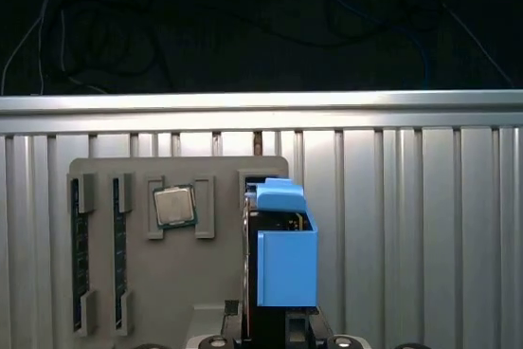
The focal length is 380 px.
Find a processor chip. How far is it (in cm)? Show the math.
Position in the image: (175, 210)
Edges: (172, 187), (177, 226)
Apparent span = √((177 - 172)² + (226 - 187)²) = 39 px
True span ≈ 3.6 cm
Distance from the camera = focal length × true span / apparent span = 380 × 3.6 / 39 = 35.1 cm
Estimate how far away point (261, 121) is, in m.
0.366
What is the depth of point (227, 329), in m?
0.121
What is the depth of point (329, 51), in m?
1.219
